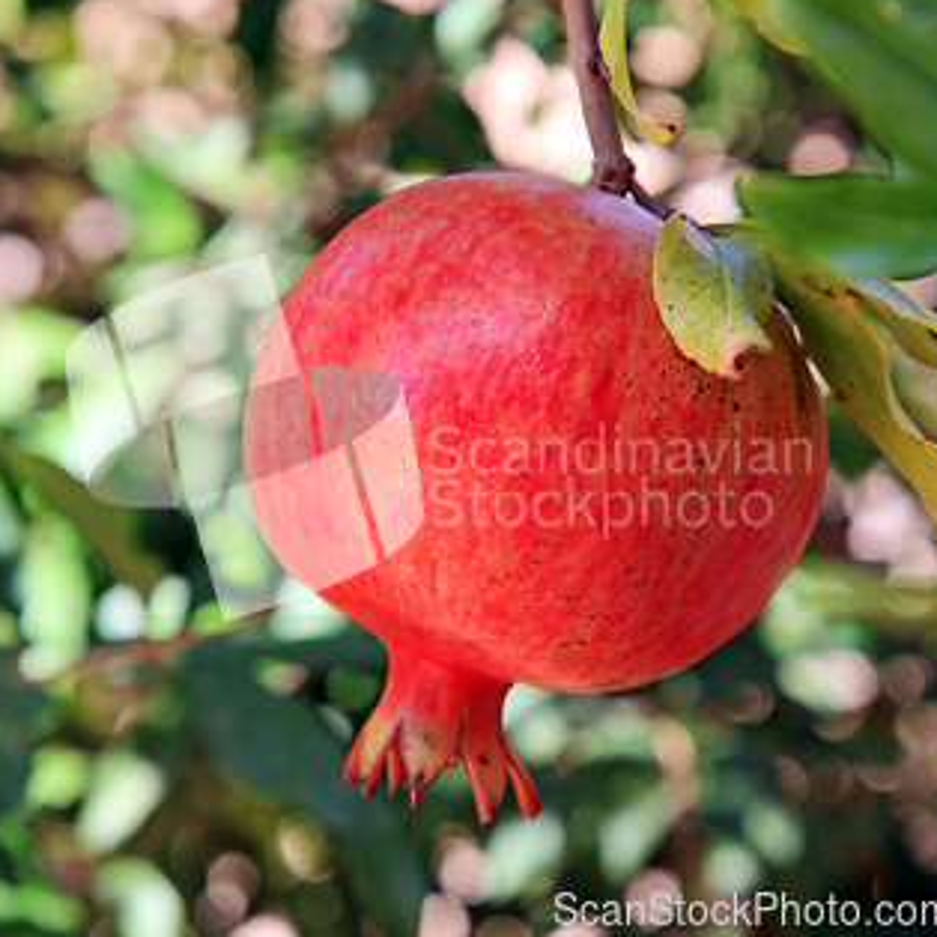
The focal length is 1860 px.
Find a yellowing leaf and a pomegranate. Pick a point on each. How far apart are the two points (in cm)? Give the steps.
Yellowing leaf: pixel (890, 422), depth ≈ 26.5 cm
Pomegranate: pixel (526, 467), depth ≈ 24.9 cm
Offset across the image ≈ 5.3 cm
Depth offset = 26.5 − 24.9 = 1.6 cm
Total distance = √(offset across the image² + depth offset²) = √(5.3² + 1.6²) = 5.5 cm
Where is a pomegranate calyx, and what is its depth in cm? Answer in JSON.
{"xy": [440, 735], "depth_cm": 29.5}
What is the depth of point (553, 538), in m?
0.254
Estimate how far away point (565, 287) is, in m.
0.258
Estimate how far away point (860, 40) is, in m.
0.193
